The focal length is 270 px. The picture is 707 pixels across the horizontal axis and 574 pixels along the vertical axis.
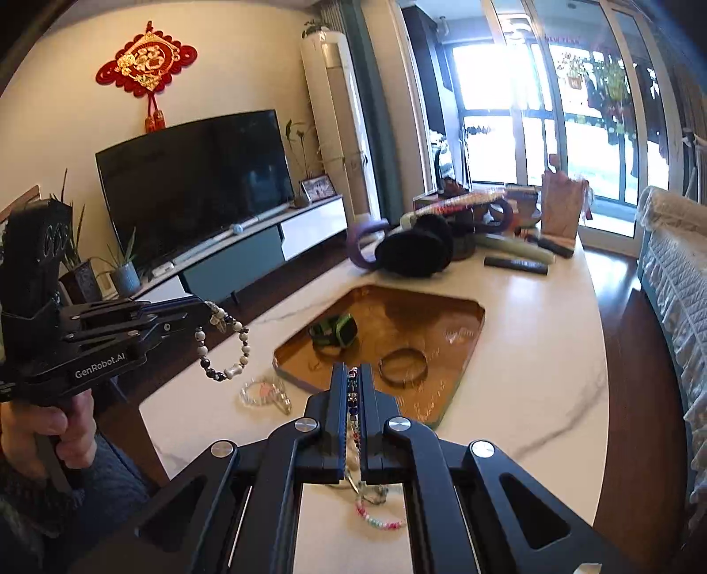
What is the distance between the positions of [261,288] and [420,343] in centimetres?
140.6

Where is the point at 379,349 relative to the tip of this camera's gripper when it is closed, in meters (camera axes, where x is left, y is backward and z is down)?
(-0.037, -0.247, 0.033)

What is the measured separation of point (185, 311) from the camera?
6.55 inches

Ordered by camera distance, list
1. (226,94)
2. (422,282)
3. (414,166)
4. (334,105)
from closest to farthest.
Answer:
(422,282) → (226,94) → (334,105) → (414,166)

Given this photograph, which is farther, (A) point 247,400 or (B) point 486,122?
(B) point 486,122

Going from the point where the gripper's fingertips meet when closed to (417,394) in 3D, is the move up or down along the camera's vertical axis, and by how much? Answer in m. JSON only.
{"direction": "down", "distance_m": 0.072}

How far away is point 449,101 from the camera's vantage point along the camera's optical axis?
2414mm

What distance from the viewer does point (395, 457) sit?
0.07 m

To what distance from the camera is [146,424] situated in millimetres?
293

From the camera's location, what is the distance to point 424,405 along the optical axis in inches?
11.05

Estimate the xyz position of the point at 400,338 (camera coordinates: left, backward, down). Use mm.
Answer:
(-70, -389, 55)

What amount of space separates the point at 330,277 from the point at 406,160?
182.5 centimetres

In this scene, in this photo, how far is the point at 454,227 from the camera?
604 millimetres

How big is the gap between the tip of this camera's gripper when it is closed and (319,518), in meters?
0.17

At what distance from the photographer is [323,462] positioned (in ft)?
0.22

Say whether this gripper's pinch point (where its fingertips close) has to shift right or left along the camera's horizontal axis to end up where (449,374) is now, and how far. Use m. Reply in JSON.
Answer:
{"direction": "right", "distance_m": 0.119}

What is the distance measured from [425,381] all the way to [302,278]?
4.643 feet

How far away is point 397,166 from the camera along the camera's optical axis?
203.6cm

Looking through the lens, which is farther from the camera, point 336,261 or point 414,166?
point 414,166

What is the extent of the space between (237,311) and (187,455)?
4.149ft

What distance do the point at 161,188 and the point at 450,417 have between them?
140.3 cm

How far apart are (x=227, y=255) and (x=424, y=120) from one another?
1.82m

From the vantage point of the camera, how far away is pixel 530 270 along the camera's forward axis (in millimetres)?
479

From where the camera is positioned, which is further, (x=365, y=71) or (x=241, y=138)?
(x=365, y=71)

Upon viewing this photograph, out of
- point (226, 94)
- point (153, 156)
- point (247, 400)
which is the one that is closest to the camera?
point (247, 400)

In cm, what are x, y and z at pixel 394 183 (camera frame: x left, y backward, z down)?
(-35.6, -209.4, -96.9)

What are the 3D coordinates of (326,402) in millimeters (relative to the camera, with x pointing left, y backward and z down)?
(9, -93, 37)
